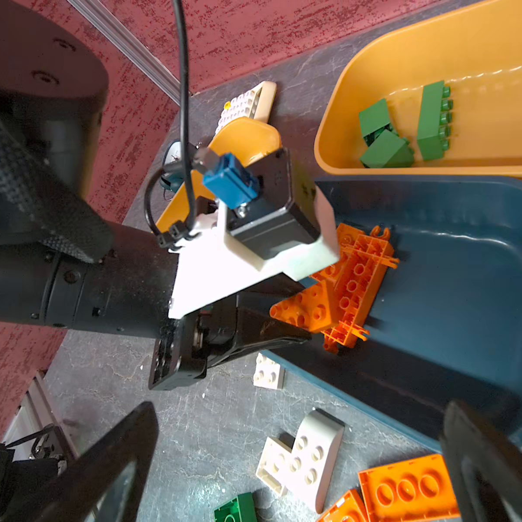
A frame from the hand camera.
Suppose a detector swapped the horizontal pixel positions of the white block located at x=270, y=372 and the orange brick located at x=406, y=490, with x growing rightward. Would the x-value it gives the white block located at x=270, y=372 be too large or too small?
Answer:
too large
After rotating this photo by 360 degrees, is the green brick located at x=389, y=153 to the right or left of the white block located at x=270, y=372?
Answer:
right
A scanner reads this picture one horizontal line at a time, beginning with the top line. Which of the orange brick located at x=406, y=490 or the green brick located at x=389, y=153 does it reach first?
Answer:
the green brick
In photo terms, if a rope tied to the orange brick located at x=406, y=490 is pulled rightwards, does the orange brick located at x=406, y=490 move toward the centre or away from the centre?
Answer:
away from the centre
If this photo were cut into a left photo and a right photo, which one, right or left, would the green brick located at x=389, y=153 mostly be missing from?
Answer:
left
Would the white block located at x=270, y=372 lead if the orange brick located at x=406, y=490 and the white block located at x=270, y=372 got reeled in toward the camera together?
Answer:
no
